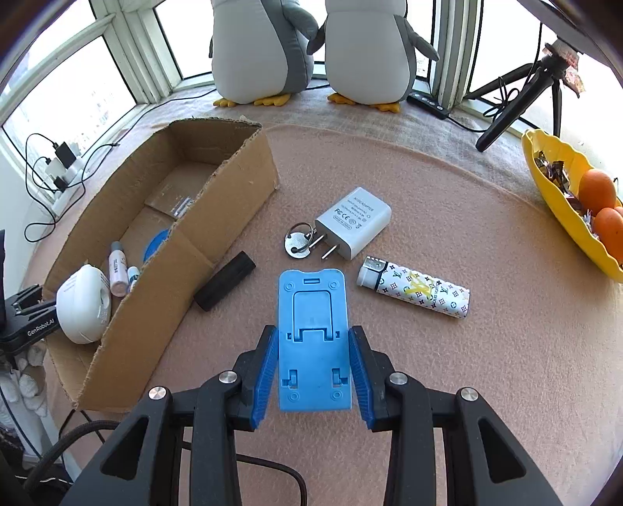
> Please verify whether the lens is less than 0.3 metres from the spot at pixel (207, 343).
yes
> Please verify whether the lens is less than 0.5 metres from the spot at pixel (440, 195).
yes
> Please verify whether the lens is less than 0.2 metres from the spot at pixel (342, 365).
yes
